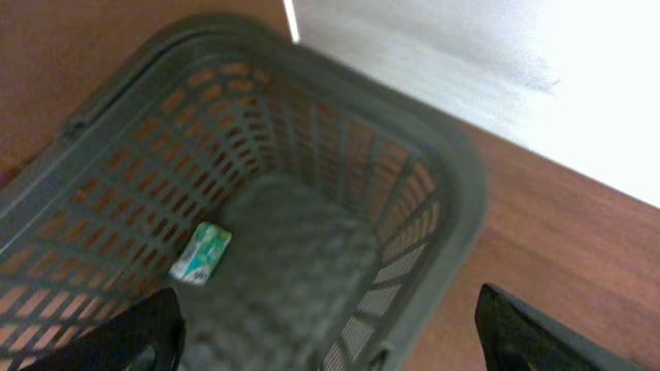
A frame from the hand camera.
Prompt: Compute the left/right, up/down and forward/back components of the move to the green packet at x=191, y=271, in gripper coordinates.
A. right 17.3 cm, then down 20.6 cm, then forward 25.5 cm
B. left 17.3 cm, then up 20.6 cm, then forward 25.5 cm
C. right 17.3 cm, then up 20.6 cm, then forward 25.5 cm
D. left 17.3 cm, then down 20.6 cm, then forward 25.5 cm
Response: D

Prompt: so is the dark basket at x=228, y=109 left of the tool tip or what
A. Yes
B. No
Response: A

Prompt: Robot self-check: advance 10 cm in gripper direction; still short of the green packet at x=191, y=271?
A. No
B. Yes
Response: B

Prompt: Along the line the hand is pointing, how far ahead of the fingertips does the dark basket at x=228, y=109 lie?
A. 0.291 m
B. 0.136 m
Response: A

